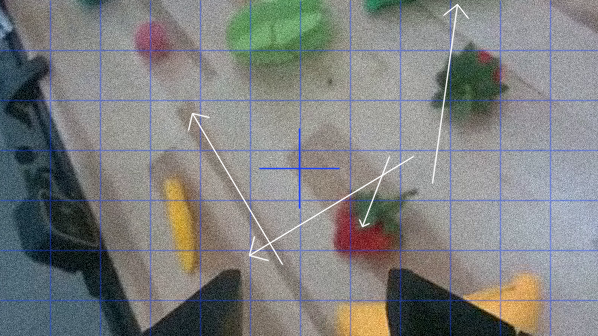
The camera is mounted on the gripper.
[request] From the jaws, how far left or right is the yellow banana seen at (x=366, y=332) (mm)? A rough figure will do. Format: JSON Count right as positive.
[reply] {"right_mm": 34}
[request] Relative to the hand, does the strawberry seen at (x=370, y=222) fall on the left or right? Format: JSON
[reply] {"answer": "right"}
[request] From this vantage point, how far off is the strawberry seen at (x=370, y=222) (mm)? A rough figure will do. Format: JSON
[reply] {"answer_mm": 245}
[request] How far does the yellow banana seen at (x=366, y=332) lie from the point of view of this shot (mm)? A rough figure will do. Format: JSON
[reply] {"answer_mm": 231}
